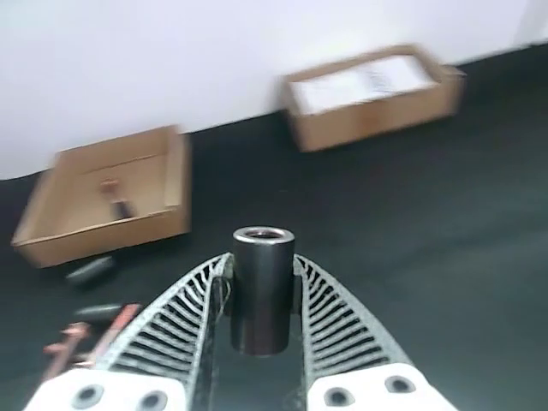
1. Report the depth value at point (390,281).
Approximately 0.320 m.
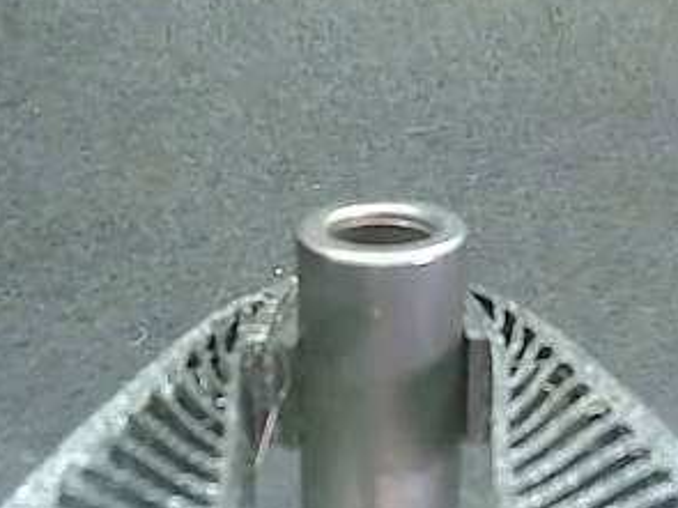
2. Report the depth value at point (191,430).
Approximately 0.108 m.
